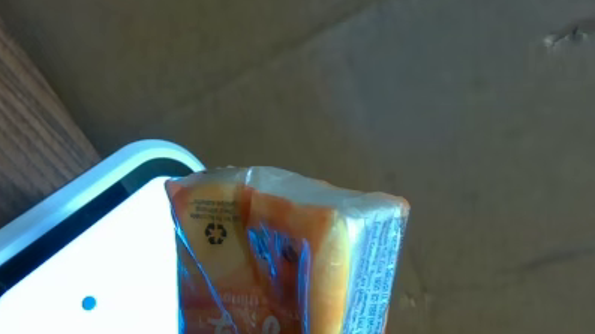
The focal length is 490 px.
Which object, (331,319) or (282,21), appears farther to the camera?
(282,21)

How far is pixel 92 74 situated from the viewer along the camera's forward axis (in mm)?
261

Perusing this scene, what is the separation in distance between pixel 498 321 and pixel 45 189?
233 millimetres

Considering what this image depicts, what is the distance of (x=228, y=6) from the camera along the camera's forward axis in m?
0.226

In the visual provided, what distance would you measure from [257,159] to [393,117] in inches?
2.88

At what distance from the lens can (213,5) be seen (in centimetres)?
22.8

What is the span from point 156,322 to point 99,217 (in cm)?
3.7

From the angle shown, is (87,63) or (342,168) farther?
(87,63)

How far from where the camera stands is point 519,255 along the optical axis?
229 millimetres

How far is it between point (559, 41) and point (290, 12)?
0.113 metres

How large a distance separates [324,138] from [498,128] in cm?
8.0

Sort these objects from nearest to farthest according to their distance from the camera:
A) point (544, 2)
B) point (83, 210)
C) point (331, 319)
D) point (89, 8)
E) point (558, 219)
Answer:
1. point (331, 319)
2. point (83, 210)
3. point (544, 2)
4. point (558, 219)
5. point (89, 8)

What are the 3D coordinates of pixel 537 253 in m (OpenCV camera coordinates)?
(0.116, 0.042, 0.226)

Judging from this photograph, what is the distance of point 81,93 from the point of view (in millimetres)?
267

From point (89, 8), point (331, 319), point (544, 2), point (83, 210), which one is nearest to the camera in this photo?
point (331, 319)

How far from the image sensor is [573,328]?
235mm

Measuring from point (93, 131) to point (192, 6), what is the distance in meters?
0.090

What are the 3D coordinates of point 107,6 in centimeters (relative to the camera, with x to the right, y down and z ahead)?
(-9.1, -7.7, 24.5)

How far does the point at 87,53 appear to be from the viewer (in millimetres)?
257

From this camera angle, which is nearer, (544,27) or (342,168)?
(544,27)

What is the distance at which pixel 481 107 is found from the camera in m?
0.209

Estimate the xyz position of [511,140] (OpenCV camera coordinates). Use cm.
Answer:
(9.5, -1.2, 21.0)

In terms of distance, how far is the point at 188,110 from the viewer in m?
0.252
